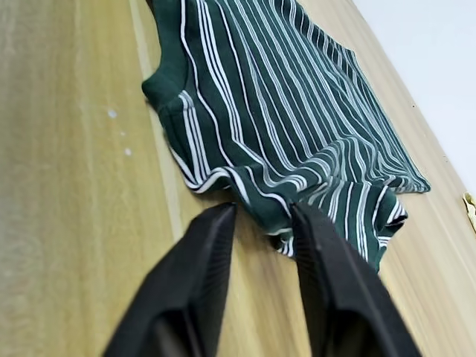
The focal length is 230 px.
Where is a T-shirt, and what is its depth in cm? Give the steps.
Pixel: (271, 115)
Opposite edges: (159, 36), (403, 207)
Size in pixels = sqrt((403 - 159)**2 + (207 - 36)**2) = 298 px
Actual size ~ 24.6 cm
Distance from the camera = focal length * actual size / size in pixels = 230 * 24.6 / 298 = 19.0 cm
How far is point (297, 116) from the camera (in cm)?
20.7
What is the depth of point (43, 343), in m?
0.07
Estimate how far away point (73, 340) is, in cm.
7.8
